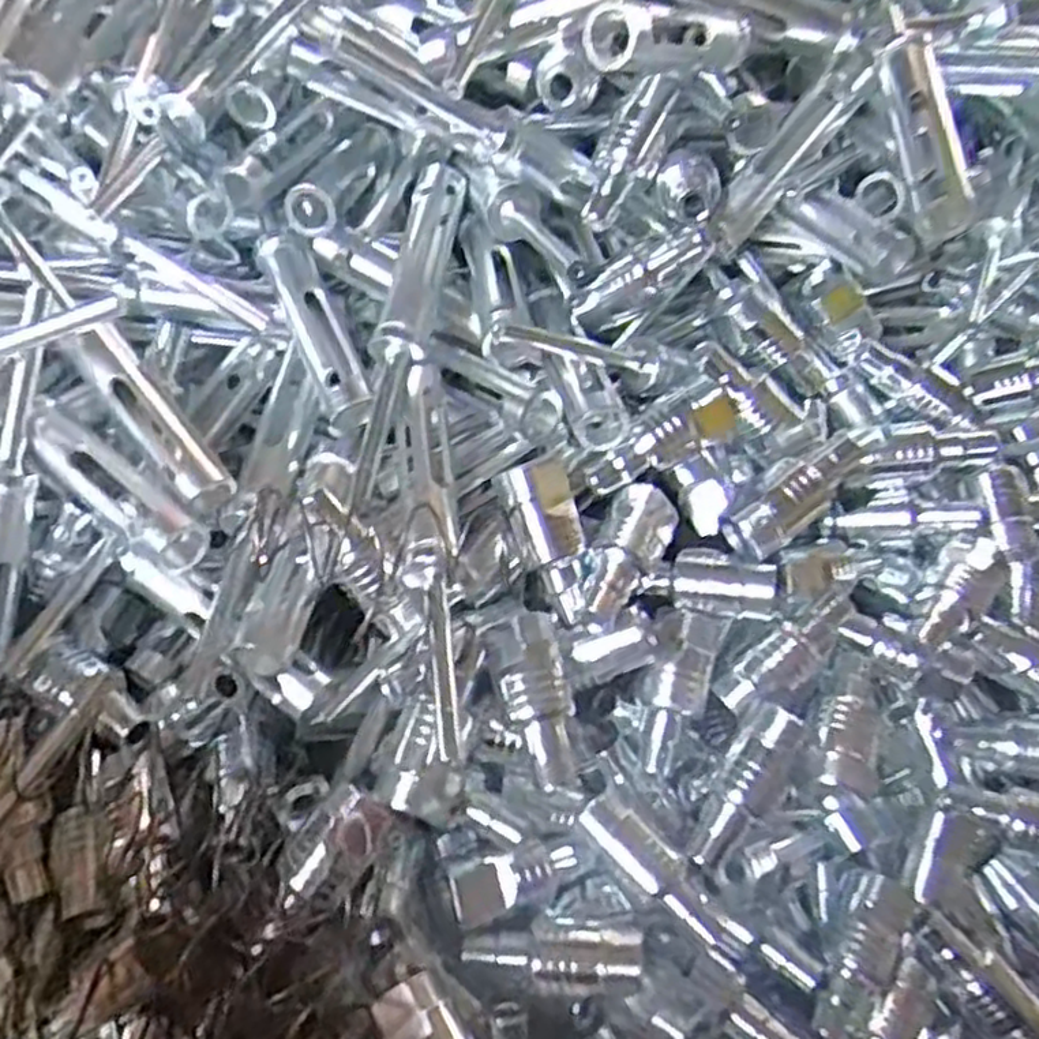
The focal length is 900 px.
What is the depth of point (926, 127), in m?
0.277
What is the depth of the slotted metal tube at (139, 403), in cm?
28.2
